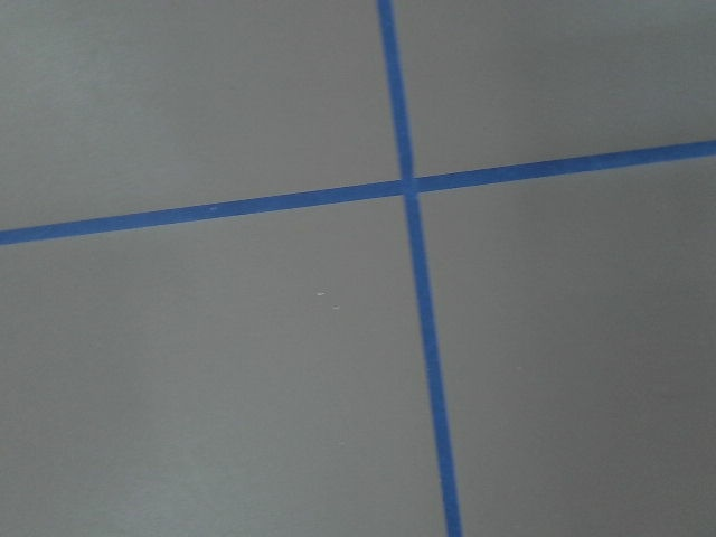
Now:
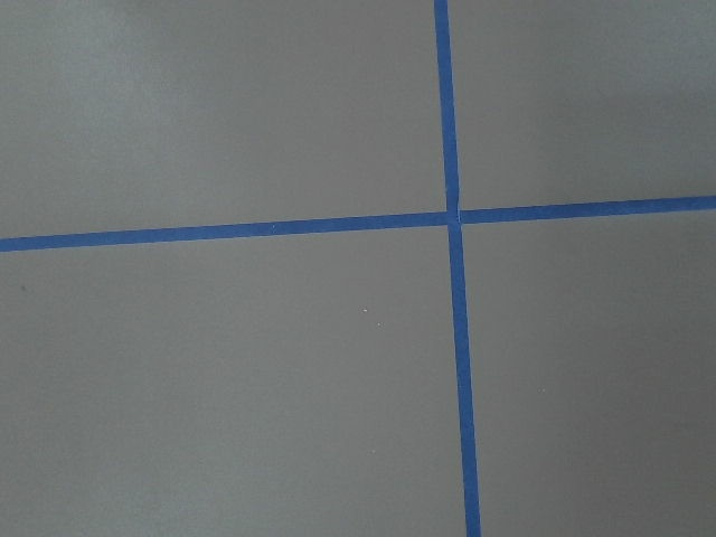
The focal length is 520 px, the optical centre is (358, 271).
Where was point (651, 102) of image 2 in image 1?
[621, 41]
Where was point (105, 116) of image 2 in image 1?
[23, 102]
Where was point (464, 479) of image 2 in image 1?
[438, 467]
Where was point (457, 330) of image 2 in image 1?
[420, 309]
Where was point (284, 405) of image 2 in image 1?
[241, 401]
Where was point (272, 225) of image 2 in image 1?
[212, 208]
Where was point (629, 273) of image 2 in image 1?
[604, 234]
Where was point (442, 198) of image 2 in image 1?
[395, 166]
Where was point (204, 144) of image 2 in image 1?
[131, 125]
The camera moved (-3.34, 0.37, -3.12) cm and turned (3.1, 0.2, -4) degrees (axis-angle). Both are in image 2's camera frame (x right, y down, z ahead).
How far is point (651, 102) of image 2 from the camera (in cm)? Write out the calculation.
In image 1: (621, 41)
Lens distortion: small
Corrected for the turn = (621, 41) rotated by (-3.1, -0.2, 4) degrees = (627, 92)
Parallax in x = 627 − 651 = -24 px
Pixels from centre = 627 − 358 = 269 px
Depth = (focal length × move right − pixels from centre × move ahead) ÷ parallax = (520 × (-3.34) − 269 × (-3.12)) ÷ (-24) = (-1736.8 − (-839.28)) ÷ (-24) = -897.52 ÷ (-24) = 37.4 cm
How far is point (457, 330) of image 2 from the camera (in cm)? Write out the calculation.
In image 1: (420, 309)
Lens distortion: small
Corrected for the turn = (420, 309) rotated by (-3.1, -0.2, 4) degrees = (415, 342)
Parallax in x = 415 − 457 = -42 px
Pixels from centre = 415 − 358 = 57 px
Depth = (focal length × move right − pixels from centre × move ahead) ÷ parallax = (520 × (-3.34) − 57 × (-3.12)) ÷ (-42) = (-1736.8 − (-177.84)) ÷ (-42) = -1558.96 ÷ (-42) = 37.1 cm
